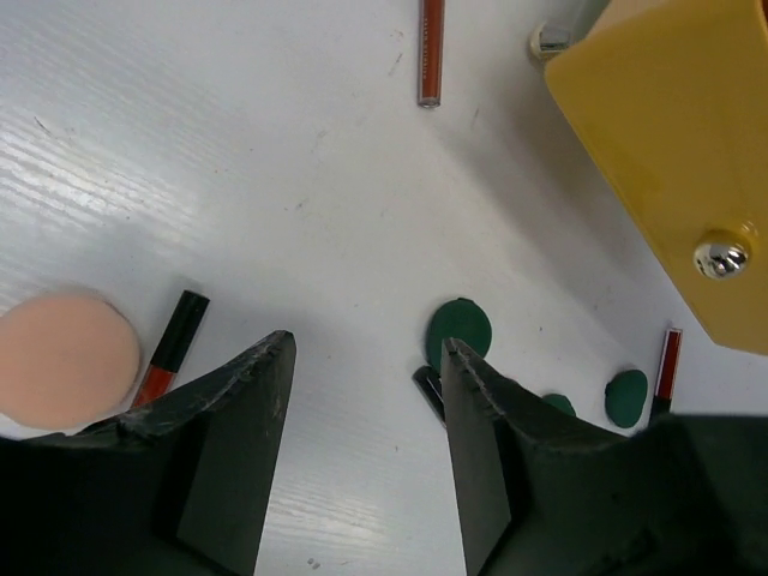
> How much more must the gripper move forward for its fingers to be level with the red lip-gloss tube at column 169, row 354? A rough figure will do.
4 cm
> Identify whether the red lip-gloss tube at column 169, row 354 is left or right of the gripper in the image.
Left
